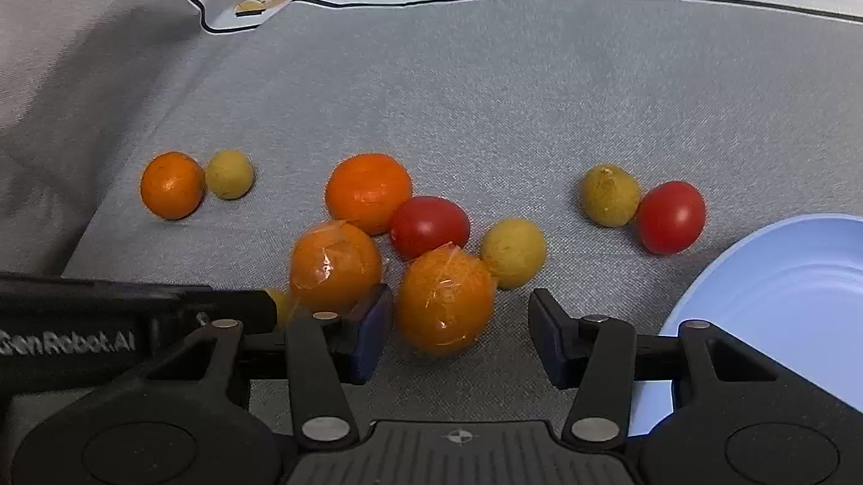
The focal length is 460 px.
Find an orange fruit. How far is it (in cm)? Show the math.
Pixel: (368, 186)
Edge pixels: (331, 172), (400, 205)
Span in pixels = sqrt((400 - 331)^2 + (205 - 172)^2) = 76 px
Real span: about 3.5 cm
Distance from the camera = focal length * real span / span in pixels = 460 * 3.5 / 76 = 21.2 cm
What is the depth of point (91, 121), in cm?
24.6
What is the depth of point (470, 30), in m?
0.30
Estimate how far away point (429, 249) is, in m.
0.18
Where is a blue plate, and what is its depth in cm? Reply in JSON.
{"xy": [840, 299], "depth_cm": 14.5}
